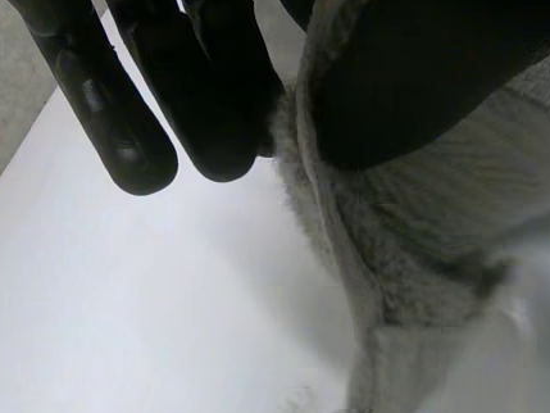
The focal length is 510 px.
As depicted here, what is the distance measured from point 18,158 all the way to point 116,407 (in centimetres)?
43.5

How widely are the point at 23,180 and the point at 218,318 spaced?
1.343 feet

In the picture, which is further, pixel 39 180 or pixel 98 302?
pixel 39 180

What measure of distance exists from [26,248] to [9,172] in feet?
0.619

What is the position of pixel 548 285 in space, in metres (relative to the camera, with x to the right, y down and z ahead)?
(0.095, 0.028, 0.175)

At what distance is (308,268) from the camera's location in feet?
0.811

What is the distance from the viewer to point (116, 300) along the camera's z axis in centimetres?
34.7

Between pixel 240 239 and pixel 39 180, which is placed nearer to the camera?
pixel 240 239

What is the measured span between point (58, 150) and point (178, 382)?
36.0cm

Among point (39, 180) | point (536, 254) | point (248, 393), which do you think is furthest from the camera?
point (39, 180)

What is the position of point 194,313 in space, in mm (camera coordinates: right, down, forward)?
(-46, 60, 287)

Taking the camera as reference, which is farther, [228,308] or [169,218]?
[169,218]

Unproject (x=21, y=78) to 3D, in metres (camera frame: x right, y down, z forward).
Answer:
(-0.319, -0.161, 0.625)

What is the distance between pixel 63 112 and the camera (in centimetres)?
58.8

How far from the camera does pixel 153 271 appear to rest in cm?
33.2

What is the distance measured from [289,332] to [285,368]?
0.016 m

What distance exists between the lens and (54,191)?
0.500m

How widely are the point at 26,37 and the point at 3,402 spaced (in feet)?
1.424

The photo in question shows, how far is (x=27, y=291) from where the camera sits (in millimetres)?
445

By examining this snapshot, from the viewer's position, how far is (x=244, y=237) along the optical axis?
0.940 feet

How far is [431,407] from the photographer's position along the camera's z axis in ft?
0.600

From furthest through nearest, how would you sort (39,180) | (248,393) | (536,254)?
1. (39,180)
2. (248,393)
3. (536,254)

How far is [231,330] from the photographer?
263 mm
